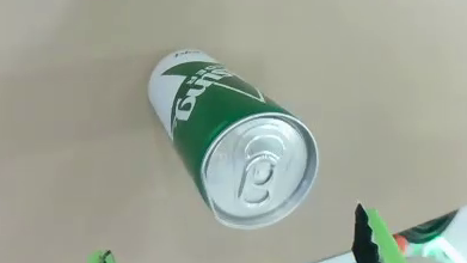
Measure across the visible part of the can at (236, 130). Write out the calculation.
Actual size ≈ 4.6 cm
Edges: (183, 160), (280, 106)
Size in pixels = √((280 - 183)² + (160 - 106)²) = 111 px
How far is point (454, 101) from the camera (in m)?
0.369
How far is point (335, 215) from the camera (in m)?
0.371
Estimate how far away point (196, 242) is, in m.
0.336
